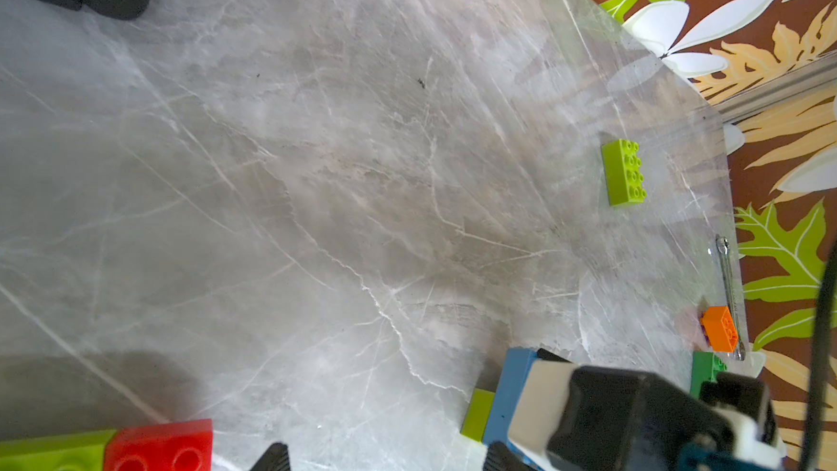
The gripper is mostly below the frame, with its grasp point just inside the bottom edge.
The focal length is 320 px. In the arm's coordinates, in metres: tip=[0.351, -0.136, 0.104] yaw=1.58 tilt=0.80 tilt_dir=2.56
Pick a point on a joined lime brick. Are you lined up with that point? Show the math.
Joined lime brick: pixel (619, 153)
Spot straight below the gripper: (303, 406)
Offset right in the picture ≈ 0.322 m
Offset up in the picture ≈ 0.213 m
Picture right, in the arm's axes = (cos(yaw), sin(yaw)) = (cos(1.58), sin(1.58)) = (-0.009, 1.000)
Picture up, in the arm's axes = (-sin(yaw), cos(yaw)) = (-1.000, -0.009)
Move = offset right × picture right + offset up × picture up = 0.322 × (-0.009, 1.000) + 0.213 × (-1.000, -0.009) = (-0.216, 0.320) m
New position = tip + move = (0.351, -0.136) + (-0.216, 0.320) = (0.135, 0.184) m
Length of the move = √((-0.216)² + 0.320²) = 0.386 m
Lined up (within 0.02 m)? 0.386 ≥ 0.02, so no
